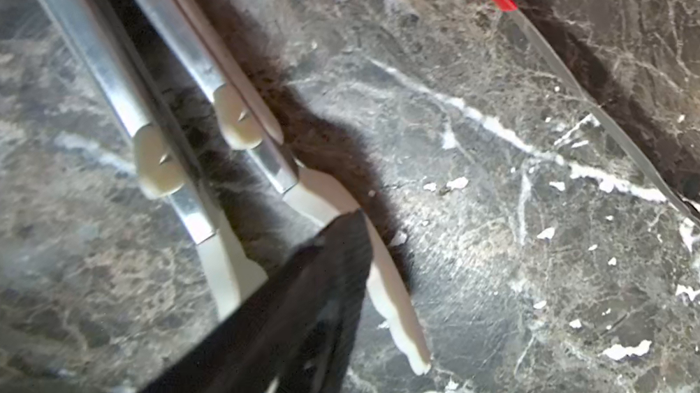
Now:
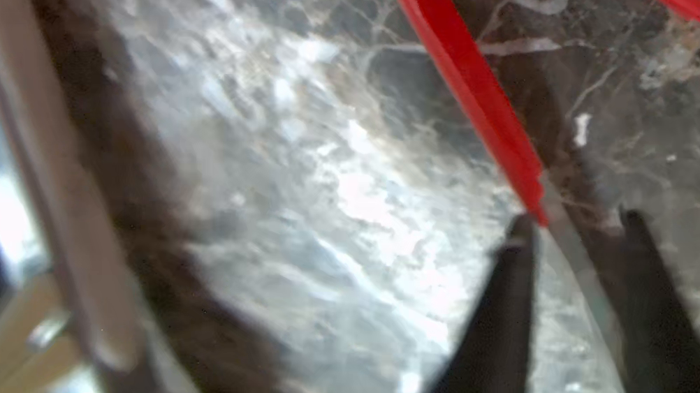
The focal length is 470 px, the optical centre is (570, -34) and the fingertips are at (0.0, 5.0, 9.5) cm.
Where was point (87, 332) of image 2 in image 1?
[260, 119]
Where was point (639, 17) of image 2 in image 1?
out of view
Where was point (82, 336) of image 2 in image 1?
[259, 121]
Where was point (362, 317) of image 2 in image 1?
[410, 104]
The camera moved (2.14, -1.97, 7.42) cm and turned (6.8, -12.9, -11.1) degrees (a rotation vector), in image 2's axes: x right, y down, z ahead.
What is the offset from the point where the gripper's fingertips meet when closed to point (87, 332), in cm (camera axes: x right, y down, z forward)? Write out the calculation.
In image 1: (260, 119)
Lens distortion: small
With the camera's turn undone = (260, 119) rotated by (-6.8, 12.9, 11.1) degrees = (360, 112)
Shift in x = 360 - 87 = 273 px
Pixels from centre = 360 - 570 = -210 px
Depth = (focal length × move right - pixels from centre × move ahead) / shift = (470 × 2.14 - (-210) × 7.42) / 273 = (1005.8 - (-1558.2)) / 273 = 2564 / 273 = 9.4 cm
Right of the camera ≈ -9.7 cm
Down from the camera ≈ 6.9 cm
From the fingertips = (right, down, depth) - fingertips = (-9.7, 6.9, 9.4) - (0.0, 5.0, 9.5) = (-9.7, 1.9, -0.1) cm
Between the fingers? no
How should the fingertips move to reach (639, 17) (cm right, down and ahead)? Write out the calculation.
In image 1: out of view, so can't triangulate
Depth by eye ≈ 13.0 cm
Right of the camera = (x - centre x) × depth / focal length = (639 - 570) × 13.0 / 470 = 1.9 cm
Down from the camera = (y - centre y) × depth / focal length = (17 - (-34)) × 13.0 / 470 = 1.4 cm
From the fingertips = (right, down, depth) - fingertips = (1.9, 1.4, 13.0) - (0.0, 5.0, 9.5) = (1.9, -3.6, 3.5) cm
Between the fingers? no
